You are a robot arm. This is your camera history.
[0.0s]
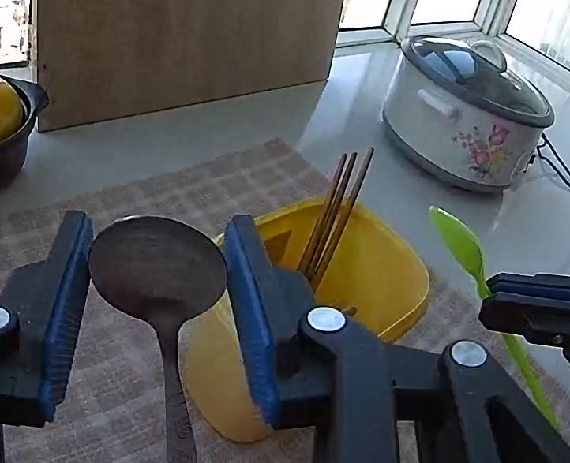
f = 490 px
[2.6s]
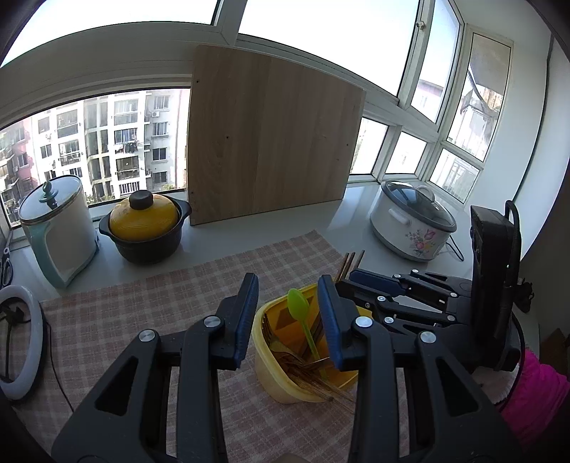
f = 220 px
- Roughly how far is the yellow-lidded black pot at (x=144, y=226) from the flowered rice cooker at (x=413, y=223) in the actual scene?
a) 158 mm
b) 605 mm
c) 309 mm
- b
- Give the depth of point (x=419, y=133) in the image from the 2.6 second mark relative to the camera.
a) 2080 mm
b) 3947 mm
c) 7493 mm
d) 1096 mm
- d
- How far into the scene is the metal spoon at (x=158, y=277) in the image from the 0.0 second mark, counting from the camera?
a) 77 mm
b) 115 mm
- b
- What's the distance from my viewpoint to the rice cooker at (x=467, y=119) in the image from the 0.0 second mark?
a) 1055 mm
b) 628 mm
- b
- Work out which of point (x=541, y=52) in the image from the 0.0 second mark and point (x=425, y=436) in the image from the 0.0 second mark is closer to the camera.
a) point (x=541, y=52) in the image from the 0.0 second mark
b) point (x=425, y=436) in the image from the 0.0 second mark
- b
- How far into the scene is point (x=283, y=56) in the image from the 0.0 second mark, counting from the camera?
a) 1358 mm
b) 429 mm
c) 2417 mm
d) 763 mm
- d
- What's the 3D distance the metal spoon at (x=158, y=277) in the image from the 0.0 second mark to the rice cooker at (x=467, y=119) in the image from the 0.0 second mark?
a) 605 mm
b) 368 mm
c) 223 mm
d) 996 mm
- a
